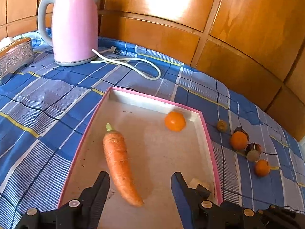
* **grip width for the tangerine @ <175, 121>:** 4 cm
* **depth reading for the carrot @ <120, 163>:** 17 cm
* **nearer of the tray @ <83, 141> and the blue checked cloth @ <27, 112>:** the tray
